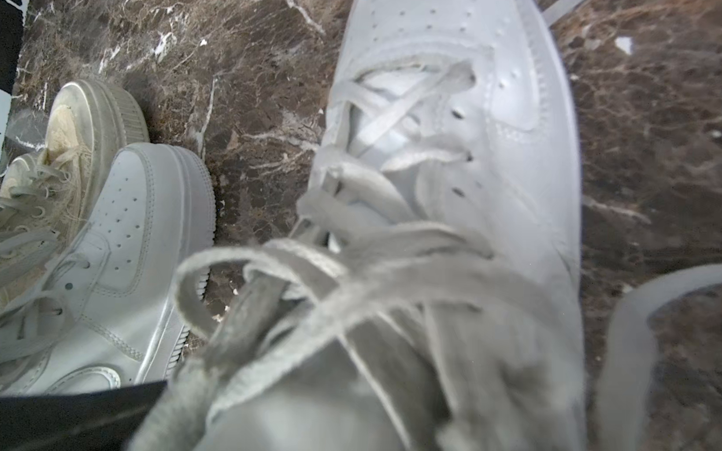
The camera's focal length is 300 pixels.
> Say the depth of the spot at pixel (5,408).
5.8 cm.
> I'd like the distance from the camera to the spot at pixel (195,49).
26.1 cm.
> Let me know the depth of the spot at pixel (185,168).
20.6 cm.
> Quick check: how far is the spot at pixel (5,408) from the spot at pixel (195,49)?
28.2 cm.
